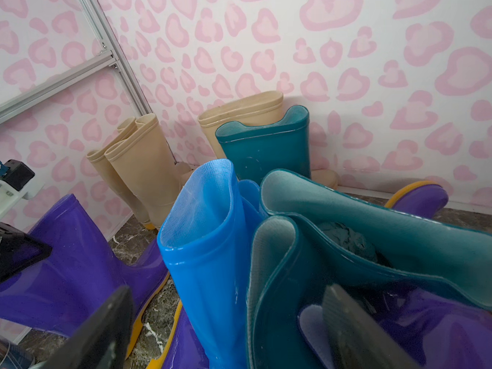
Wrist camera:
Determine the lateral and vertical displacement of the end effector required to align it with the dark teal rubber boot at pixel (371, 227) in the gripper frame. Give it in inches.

Right 4.7 in, then down 2.0 in.

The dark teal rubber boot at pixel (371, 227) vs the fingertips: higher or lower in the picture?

Higher.

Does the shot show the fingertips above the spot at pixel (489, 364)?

Yes.

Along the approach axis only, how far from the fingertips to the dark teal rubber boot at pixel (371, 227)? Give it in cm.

9.6 cm.

